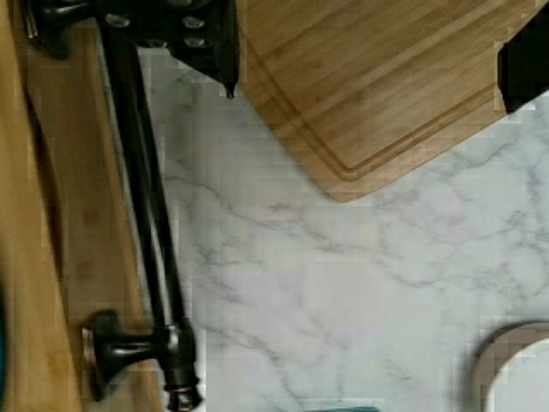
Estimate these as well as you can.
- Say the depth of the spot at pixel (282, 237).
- Depth: 42.2 centimetres.
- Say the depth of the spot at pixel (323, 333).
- Depth: 42.1 centimetres.
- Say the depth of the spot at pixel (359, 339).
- Depth: 41.8 centimetres.
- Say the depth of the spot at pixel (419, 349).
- Depth: 41.3 centimetres.
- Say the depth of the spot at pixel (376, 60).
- Depth: 39.2 centimetres.
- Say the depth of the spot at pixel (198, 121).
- Depth: 42.5 centimetres.
